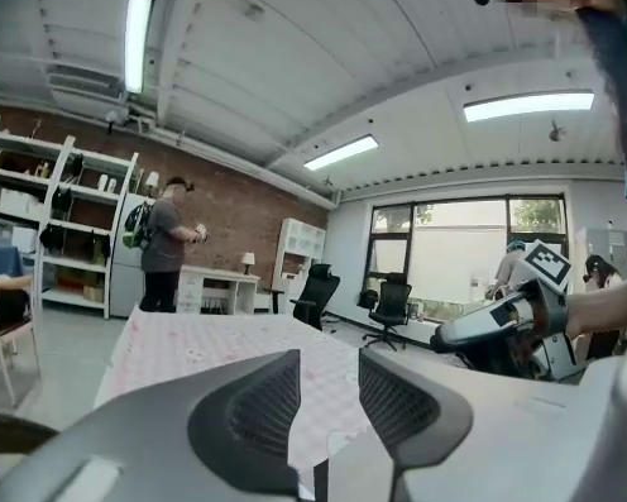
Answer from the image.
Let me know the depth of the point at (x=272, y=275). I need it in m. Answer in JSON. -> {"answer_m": 3.854}
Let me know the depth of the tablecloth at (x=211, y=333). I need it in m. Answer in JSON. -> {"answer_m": 0.607}
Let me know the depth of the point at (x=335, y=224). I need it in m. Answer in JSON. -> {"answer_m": 4.579}
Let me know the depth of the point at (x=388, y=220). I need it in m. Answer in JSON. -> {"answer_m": 3.847}
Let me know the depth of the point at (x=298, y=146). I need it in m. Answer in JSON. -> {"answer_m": 2.602}
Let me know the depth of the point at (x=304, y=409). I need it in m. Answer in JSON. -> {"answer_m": 0.331}
